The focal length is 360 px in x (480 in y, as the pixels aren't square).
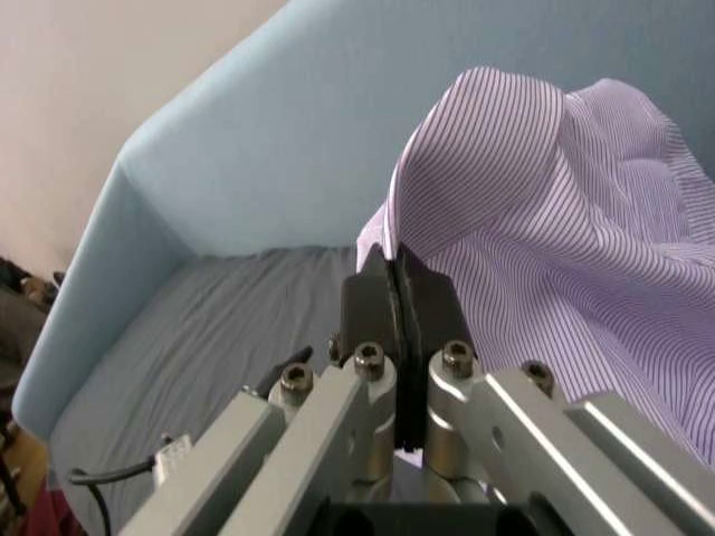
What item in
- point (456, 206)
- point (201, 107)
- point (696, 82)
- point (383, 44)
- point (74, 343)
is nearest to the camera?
point (456, 206)

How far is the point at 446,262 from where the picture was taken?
0.553 ft

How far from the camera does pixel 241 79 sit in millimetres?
736

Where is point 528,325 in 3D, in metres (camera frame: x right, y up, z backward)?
(0.081, -0.020, -0.168)

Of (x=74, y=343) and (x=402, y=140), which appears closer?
(x=402, y=140)

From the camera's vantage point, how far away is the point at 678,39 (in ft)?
1.222

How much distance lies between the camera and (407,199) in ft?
0.501

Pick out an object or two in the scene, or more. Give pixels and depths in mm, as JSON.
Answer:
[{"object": "shirt", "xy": [558, 222], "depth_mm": 157}, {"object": "fabric", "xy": [445, 197], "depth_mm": 158}]

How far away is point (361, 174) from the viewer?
703 mm

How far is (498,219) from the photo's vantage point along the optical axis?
16.7 centimetres

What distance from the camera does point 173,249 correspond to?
1.350 m

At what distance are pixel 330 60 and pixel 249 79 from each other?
0.672 feet

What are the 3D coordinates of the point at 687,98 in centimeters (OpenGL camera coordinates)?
(36.4, 13.9, -39.3)

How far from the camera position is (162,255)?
1.330 metres

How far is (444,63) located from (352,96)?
0.550 feet

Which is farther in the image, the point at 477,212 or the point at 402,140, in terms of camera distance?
the point at 402,140

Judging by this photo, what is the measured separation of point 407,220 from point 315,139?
594mm
